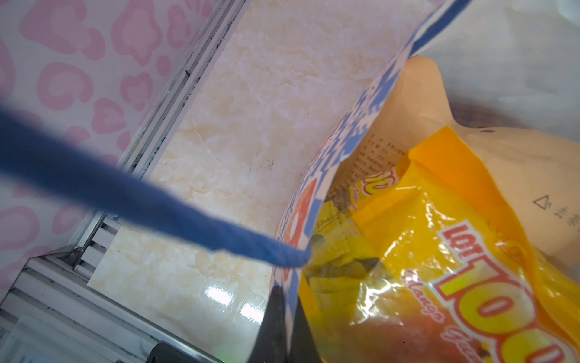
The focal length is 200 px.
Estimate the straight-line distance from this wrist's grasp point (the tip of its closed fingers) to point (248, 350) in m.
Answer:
0.278

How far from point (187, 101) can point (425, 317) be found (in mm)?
417

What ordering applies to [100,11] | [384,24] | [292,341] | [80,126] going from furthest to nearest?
[384,24] > [80,126] > [100,11] > [292,341]

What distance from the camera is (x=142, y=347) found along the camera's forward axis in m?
0.291

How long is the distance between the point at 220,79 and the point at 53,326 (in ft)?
1.415

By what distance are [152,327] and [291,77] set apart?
0.435m

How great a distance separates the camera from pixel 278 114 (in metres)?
0.359

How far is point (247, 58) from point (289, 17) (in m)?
0.116

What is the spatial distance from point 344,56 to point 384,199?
1.189 feet

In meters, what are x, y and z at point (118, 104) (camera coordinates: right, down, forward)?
(-0.266, -0.117, 0.327)

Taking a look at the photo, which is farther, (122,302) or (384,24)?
(384,24)

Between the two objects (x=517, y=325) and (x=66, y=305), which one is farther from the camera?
(x=66, y=305)

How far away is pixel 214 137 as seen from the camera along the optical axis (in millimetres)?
346

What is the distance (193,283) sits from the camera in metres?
0.309

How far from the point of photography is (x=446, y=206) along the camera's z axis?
3.89 inches

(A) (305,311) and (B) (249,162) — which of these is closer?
(A) (305,311)

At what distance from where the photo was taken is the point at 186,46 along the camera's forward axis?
1.335 ft

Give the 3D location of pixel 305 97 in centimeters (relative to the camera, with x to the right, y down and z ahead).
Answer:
(4.0, -14.2, 36.6)

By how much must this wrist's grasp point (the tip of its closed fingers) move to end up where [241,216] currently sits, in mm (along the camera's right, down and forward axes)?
(-67, 2, 234)

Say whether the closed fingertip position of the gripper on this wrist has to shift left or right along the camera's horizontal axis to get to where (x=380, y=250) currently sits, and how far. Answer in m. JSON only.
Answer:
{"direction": "right", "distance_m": 0.051}

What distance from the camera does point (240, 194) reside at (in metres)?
0.333

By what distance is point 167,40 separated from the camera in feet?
1.188

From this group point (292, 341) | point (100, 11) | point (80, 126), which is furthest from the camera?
point (80, 126)

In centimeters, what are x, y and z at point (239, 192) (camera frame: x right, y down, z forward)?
(-7.3, 1.8, 33.4)

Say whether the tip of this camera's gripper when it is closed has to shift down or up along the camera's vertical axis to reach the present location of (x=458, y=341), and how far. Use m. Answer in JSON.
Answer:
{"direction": "down", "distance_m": 0.018}

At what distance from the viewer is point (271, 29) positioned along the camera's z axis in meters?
0.384

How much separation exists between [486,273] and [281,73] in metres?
0.371
